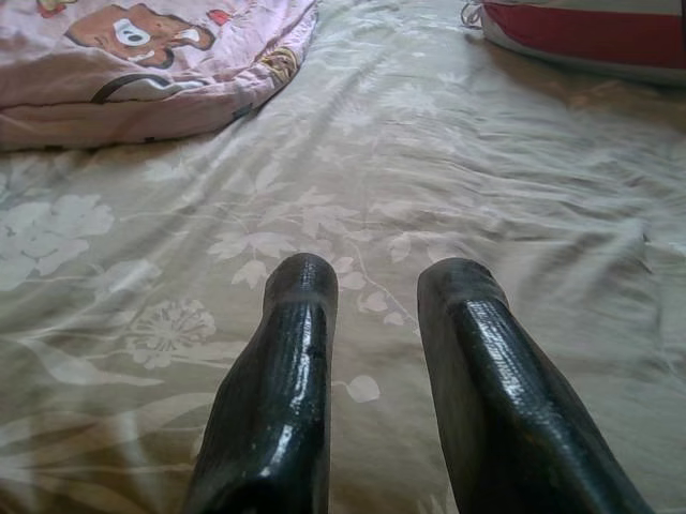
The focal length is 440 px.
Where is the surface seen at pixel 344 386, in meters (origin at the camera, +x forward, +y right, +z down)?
(0.306, 0.000, 0.090)

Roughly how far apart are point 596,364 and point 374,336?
172 mm

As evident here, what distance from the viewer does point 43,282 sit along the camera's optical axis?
1.135ft

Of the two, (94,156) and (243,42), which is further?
(243,42)

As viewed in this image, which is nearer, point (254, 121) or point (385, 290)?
point (385, 290)

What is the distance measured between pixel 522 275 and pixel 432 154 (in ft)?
0.655

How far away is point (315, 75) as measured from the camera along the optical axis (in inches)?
25.37

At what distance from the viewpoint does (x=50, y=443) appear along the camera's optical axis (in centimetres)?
27.9

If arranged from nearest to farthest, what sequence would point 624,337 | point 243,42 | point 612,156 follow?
point 624,337, point 612,156, point 243,42

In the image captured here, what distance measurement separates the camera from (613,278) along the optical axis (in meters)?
0.392

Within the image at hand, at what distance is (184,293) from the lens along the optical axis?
1.150 feet

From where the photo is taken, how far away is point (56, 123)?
45.7cm

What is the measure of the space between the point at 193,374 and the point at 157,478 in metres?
0.067

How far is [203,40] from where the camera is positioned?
26.11 inches

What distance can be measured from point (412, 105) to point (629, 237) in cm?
32.2

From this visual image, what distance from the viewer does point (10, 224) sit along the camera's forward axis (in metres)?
0.387

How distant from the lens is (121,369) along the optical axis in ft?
0.995

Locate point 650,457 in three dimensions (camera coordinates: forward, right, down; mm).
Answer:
(285, 204, 133)

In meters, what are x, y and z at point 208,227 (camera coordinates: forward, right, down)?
(0.405, -0.127, -0.029)

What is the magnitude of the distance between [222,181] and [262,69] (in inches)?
8.61

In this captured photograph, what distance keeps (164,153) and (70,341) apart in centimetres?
24.1

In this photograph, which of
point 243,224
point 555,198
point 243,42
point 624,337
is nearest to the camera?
point 624,337

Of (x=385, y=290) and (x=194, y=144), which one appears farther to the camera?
(x=194, y=144)
